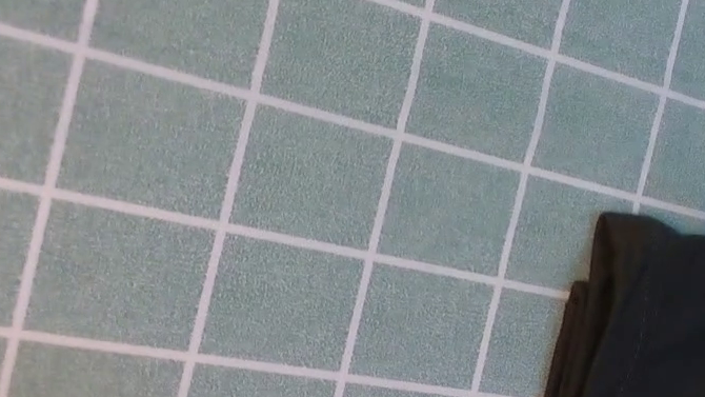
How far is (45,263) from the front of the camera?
0.913ft

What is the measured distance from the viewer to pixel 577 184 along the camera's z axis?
32.9cm

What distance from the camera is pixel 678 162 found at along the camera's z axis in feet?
1.12

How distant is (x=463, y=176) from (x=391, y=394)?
0.08 meters

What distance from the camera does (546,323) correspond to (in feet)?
1.08

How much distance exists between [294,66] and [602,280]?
130mm

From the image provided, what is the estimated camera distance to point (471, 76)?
0.32m

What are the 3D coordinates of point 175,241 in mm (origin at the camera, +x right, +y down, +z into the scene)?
(-52, 13, 288)

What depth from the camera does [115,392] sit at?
286 millimetres

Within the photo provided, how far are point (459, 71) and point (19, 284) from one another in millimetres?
148

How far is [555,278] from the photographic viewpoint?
1.076 feet

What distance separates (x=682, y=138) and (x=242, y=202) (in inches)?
6.44

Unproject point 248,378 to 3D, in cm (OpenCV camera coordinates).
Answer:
(-3.2, 5.6, 29.7)

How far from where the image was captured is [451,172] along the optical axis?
31.5 centimetres

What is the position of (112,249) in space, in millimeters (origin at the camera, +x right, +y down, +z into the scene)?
(-68, 15, 283)

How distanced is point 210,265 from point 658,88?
171 mm

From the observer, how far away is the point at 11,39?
27.2 centimetres

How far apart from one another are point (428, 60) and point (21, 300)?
14.1cm
